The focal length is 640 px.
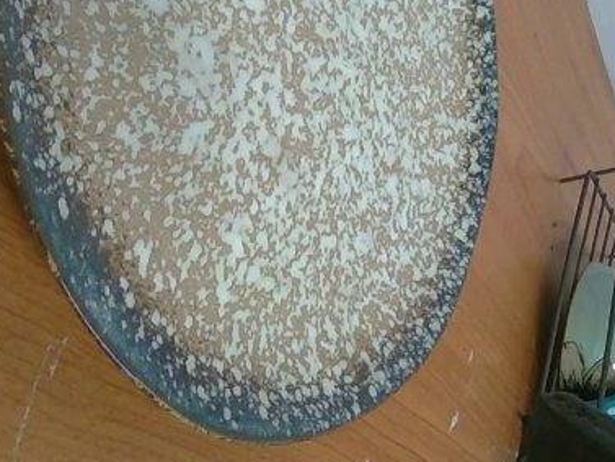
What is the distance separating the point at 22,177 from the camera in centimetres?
13.0

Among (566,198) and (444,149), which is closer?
(444,149)

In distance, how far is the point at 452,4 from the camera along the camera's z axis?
319mm

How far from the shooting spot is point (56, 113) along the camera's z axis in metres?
0.147

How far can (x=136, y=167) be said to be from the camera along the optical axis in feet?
0.565

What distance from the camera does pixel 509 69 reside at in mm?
420

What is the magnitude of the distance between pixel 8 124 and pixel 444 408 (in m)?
0.297

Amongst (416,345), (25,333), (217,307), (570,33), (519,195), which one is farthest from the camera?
(570,33)

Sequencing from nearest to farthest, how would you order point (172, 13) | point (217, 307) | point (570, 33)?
point (172, 13) < point (217, 307) < point (570, 33)

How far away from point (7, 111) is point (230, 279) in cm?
9.6

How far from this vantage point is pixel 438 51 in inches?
12.44

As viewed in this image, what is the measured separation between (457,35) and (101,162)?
0.727 feet

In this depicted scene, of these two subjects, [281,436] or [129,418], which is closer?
[129,418]

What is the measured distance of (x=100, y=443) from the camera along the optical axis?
0.584 ft

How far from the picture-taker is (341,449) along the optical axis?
28.2 cm

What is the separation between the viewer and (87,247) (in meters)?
0.153

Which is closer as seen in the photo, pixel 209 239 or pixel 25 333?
pixel 25 333

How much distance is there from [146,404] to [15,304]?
2.19 inches

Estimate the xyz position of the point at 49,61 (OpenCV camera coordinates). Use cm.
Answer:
(-6.1, -4.0, 14.4)

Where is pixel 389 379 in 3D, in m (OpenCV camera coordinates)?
(0.032, 0.060, 0.268)

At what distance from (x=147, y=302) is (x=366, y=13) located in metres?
0.157

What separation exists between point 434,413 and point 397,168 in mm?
142

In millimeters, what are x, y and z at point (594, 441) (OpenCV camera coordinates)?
(34, 25, 81)
